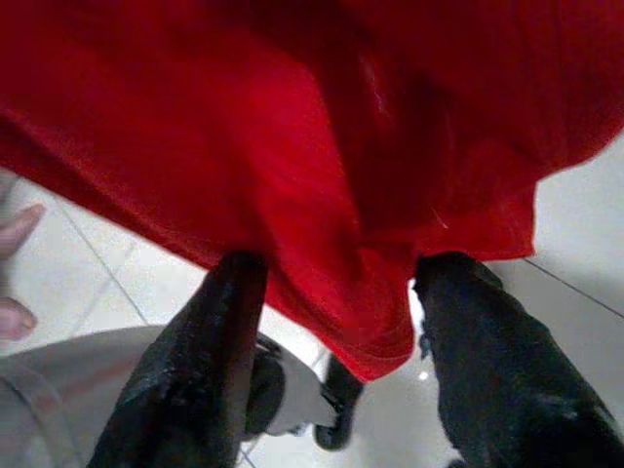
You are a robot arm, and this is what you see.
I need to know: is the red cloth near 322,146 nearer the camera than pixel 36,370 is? yes
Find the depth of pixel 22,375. around 23.7 cm
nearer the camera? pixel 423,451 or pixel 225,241 pixel 225,241
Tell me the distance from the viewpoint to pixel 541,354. around 6.2 cm
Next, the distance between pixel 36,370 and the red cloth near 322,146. around 25.9 cm
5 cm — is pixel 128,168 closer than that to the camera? no
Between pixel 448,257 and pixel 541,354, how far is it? around 3.2 cm
